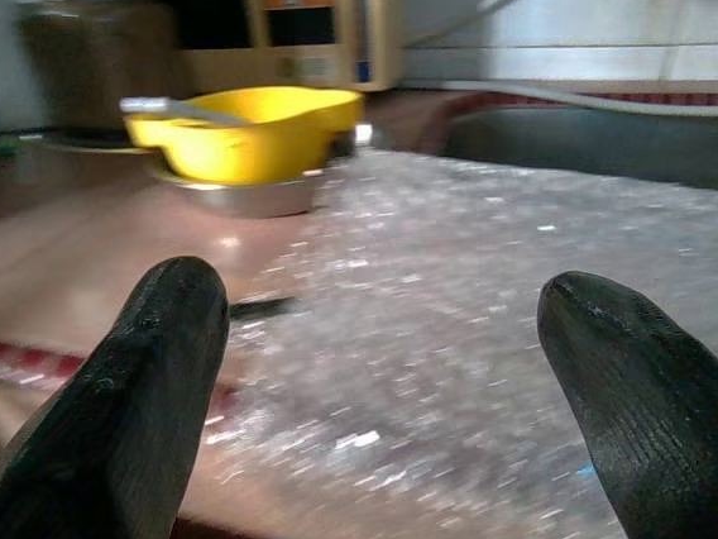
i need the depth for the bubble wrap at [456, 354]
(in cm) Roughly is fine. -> I'd say 17 cm.
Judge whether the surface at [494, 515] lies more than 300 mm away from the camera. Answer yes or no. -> no
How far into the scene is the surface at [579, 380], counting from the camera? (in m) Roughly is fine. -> I'd estimate 0.09 m.
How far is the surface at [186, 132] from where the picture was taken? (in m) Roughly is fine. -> Depth: 0.29 m.
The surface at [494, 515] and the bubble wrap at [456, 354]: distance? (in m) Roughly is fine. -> Close to 0.05 m.
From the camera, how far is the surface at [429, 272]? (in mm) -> Depth: 204 mm.
